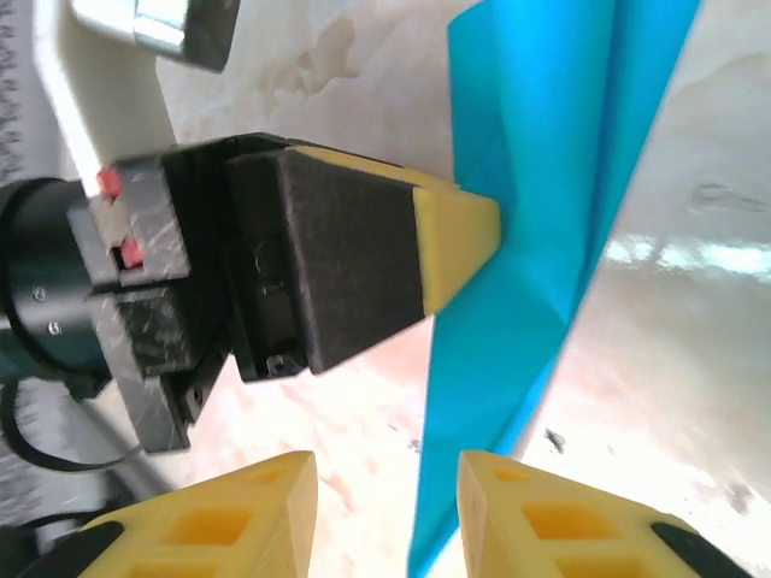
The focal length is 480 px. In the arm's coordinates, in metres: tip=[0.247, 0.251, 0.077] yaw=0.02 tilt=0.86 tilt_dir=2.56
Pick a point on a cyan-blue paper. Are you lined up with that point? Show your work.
Cyan-blue paper: at (560, 78)
Going straight down, the gripper lands at: (544, 409)
Offset right in the image ≈ 0.009 m
Offset up in the image ≈ 0.095 m
Image right, in the arm's axes = (cos(yaw), sin(yaw)) = (cos(0.02), sin(0.02)) = (1.000, 0.020)
Image up, in the arm's axes = (-sin(yaw), cos(yaw)) = (-0.020, 1.000)
Move = offset right · image right + offset up · image up = 0.009 · (1.000, 0.020) + 0.095 · (-0.020, 1.000) = (0.007, 0.095) m
New position = tip + move = (0.247, 0.251) + (0.007, 0.095) = (0.254, 0.346) m
Distance to move = √(0.007² + 0.095²) = 0.095 m
Lined up (within 0.02 m)? 0.095 ≥ 0.02, so no
